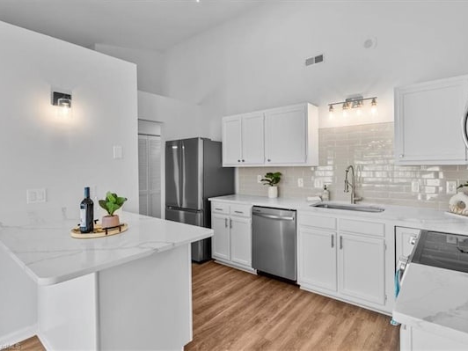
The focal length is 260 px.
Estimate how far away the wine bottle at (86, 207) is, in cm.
170.3
